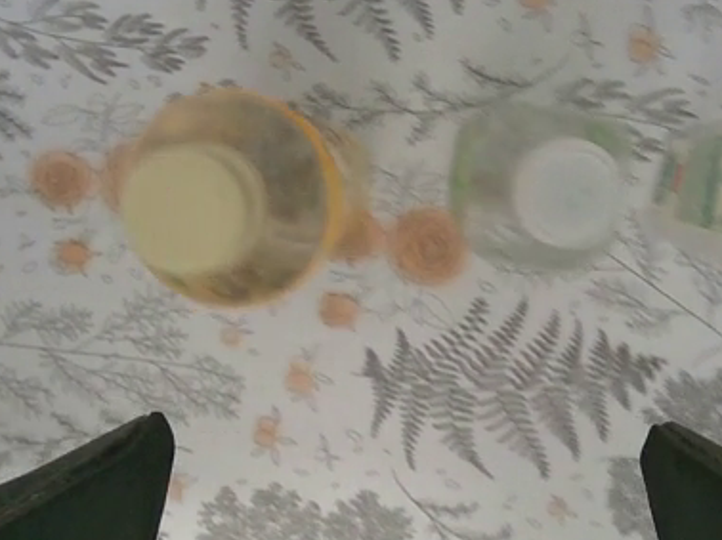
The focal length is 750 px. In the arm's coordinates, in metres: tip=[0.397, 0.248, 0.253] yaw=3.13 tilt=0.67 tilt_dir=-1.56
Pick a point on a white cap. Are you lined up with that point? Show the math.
White cap: at (564, 193)
Going straight down, the gripper lands at: (422, 282)
Error right in the picture ≈ 0.043 m
Error up in the picture ≈ 0.047 m
Picture right, in the arm's axes = (cos(yaw), sin(yaw)) = (cos(3.13), sin(3.13)) = (-1.000, 0.012)
Picture up, in the arm's axes = (-sin(yaw), cos(yaw)) = (-0.012, -1.000)
Move = error right * picture right + error up * picture up = 0.043 * (-1.000, 0.012) + 0.047 * (-0.012, -1.000) = (-0.044, -0.046) m
New position = tip + move = (0.397, 0.248) + (-0.044, -0.046) = (0.353, 0.202) m
Distance to move = sqrt((-0.044)^2 + (-0.046)^2) = 0.064 m
Lined up (within 0.02 m)? 0.064 >= 0.02, so no
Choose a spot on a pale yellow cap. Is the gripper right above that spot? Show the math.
Pale yellow cap: at (191, 207)
Going straight down, the gripper lands at: (422, 282)
Error right in the picture ≈ -0.049 m
Error up in the picture ≈ 0.043 m
Picture right, in the arm's axes = (cos(yaw), sin(yaw)) = (cos(3.13), sin(3.13)) = (-1.000, 0.012)
Picture up, in the arm's axes = (-sin(yaw), cos(yaw)) = (-0.012, -1.000)
Move = error right * picture right + error up * picture up = -0.049 * (-1.000, 0.012) + 0.043 * (-0.012, -1.000) = (0.048, -0.044) m
New position = tip + move = (0.397, 0.248) + (0.048, -0.044) = (0.445, 0.204) m
Distance to move = sqrt(0.048^2 + (-0.044)^2) = 0.065 m
Lined up (within 0.02 m)? 0.065 >= 0.02, so no
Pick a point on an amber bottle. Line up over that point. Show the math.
Amber bottle: at (300, 212)
Going straight down, the gripper lands at: (422, 282)
Error right in the picture ≈ -0.029 m
Error up in the picture ≈ 0.041 m
Picture right, in the arm's axes = (cos(yaw), sin(yaw)) = (cos(3.13), sin(3.13)) = (-1.000, 0.012)
Picture up, in the arm's axes = (-sin(yaw), cos(yaw)) = (-0.012, -1.000)
Move = error right * picture right + error up * picture up = -0.029 * (-1.000, 0.012) + 0.041 * (-0.012, -1.000) = (0.029, -0.041) m
New position = tip + move = (0.397, 0.248) + (0.029, -0.041) = (0.426, 0.207) m
Distance to move = sqrt(0.029^2 + (-0.041)^2) = 0.050 m
Already lined up (within 0.02 m)? 0.050 >= 0.02, so no
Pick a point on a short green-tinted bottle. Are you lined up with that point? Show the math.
Short green-tinted bottle: at (478, 189)
Going straight down, the gripper lands at: (422, 282)
Error right in the picture ≈ 0.021 m
Error up in the picture ≈ 0.047 m
Picture right, in the arm's axes = (cos(yaw), sin(yaw)) = (cos(3.13), sin(3.13)) = (-1.000, 0.012)
Picture up, in the arm's axes = (-sin(yaw), cos(yaw)) = (-0.012, -1.000)
Move = error right * picture right + error up * picture up = 0.021 * (-1.000, 0.012) + 0.047 * (-0.012, -1.000) = (-0.022, -0.047) m
New position = tip + move = (0.397, 0.248) + (-0.022, -0.047) = (0.375, 0.201) m
Distance to move = sqrt((-0.022)^2 + (-0.047)^2) = 0.052 m
Lined up (within 0.02 m)? 0.052 >= 0.02, so no
